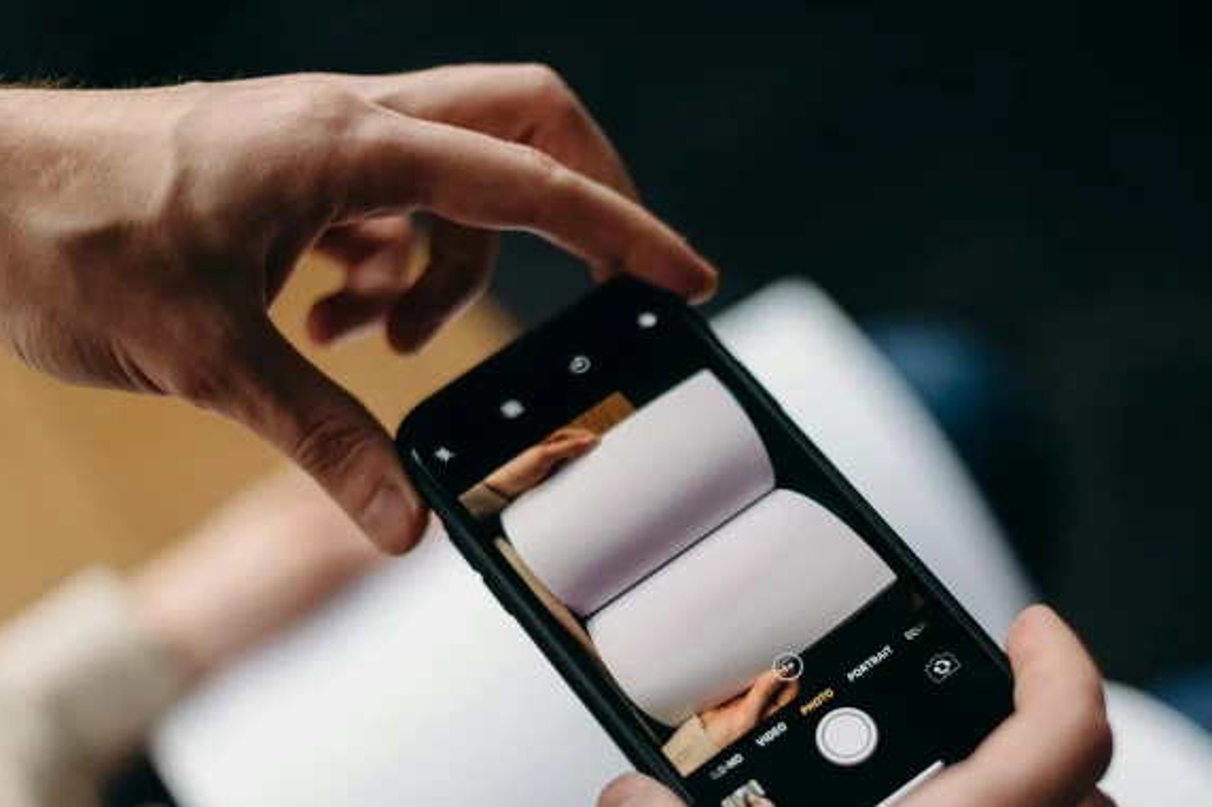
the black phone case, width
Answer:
7.9 centimeters
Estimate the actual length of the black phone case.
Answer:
14.5 centimeters
